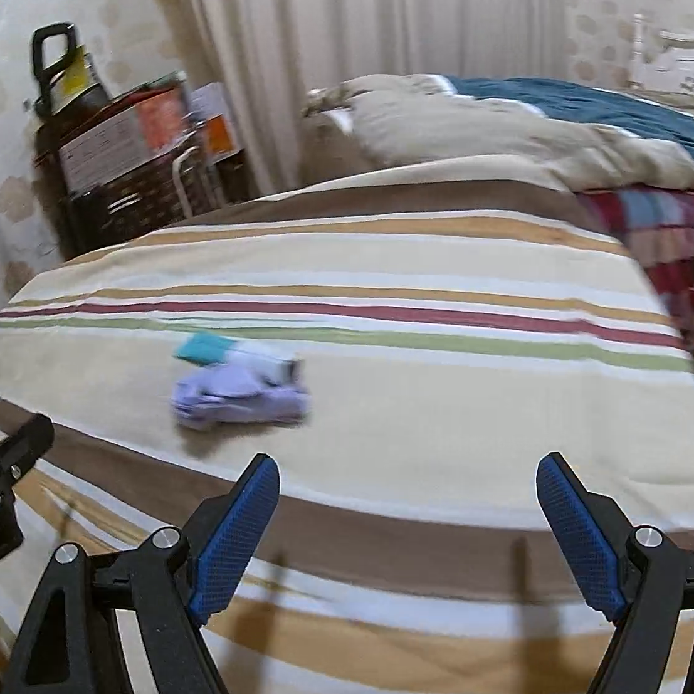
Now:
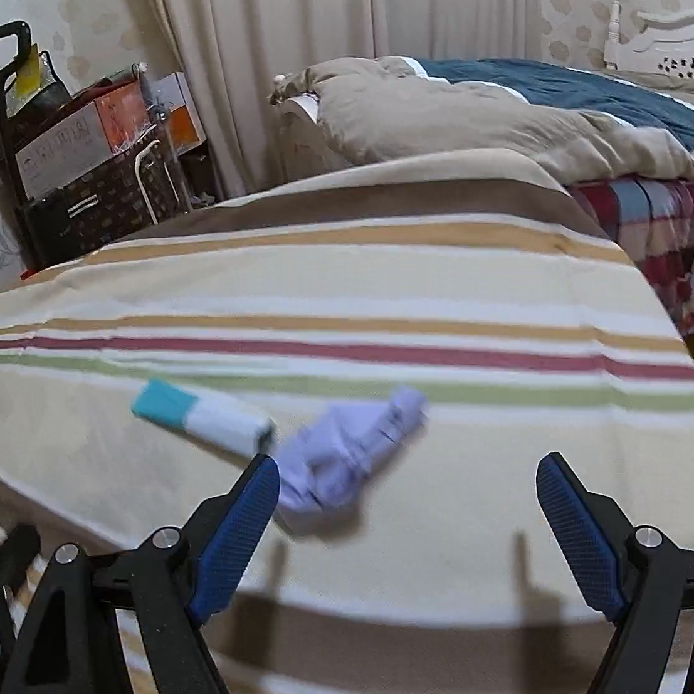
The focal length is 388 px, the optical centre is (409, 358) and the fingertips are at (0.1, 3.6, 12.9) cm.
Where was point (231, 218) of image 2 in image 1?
[270, 210]
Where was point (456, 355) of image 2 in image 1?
[459, 316]
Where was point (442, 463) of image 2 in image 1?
[442, 396]
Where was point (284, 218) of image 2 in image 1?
[317, 211]
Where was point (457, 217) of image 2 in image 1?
[468, 212]
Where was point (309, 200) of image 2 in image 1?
[339, 197]
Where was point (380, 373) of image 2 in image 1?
[394, 328]
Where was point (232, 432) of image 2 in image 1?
[266, 362]
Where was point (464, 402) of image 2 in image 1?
[463, 351]
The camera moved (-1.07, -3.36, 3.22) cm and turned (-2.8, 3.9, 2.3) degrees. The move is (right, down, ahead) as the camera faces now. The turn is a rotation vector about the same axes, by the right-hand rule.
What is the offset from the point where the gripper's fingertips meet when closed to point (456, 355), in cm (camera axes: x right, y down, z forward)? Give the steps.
In image 1: (459, 316)
Lens distortion: small
With the camera's turn undone = (459, 316) rotated by (2.8, -3.9, -2.3) degrees = (430, 296)
Parallax in y = 296 - 355 = -59 px
Pixels from centre = 296 - 358 = -62 px
Depth = (focal length × move down - pixels from centre × move ahead) / parallax = (388 × (-3.36) - (-62) × 3.22) / (-59) = (-1303.68 - (-199.64)) / (-59) = -1104.04 / (-59) = 18.7 cm
Right of the camera = (x - centre x) × depth / focal length = (456 - 409) × 18.7 / 388 = 2.3 cm
Down from the camera = (y - centre y) × depth / focal length = (355 - 358) × 18.7 / 388 = -0.1 cm
From the fingertips = (right, down, depth) - fingertips = (2.3, -0.1, 18.7) - (0.1, 3.6, 12.9) = (2.2, -3.7, 5.8) cm
Between the fingers? no
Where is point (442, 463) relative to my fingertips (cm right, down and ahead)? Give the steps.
In image 1: (442, 396)
Lens distortion: small
With the camera's turn undone = (442, 396) rotated by (2.8, -3.9, -2.3) degrees = (417, 376)
Parallax in y = 376 - 463 = -87 px
Pixels from centre = 376 - 358 = 18 px
Depth = (focal length × move down - pixels from centre × move ahead) / parallax = (388 × (-3.36) - 18 × 3.22) / (-87) = (-1303.68 - 57.96) / (-87) = -1361.64 / (-87) = 15.7 cm
Right of the camera = (x - centre x) × depth / focal length = (442 - 409) × 15.7 / 388 = 1.3 cm
Down from the camera = (y - centre y) × depth / focal length = (463 - 358) × 15.7 / 388 = 4.2 cm
From the fingertips = (right, down, depth) - fingertips = (1.3, 4.2, 15.7) - (0.1, 3.6, 12.9) = (1.2, 0.6, 2.8) cm
Between the fingers? no
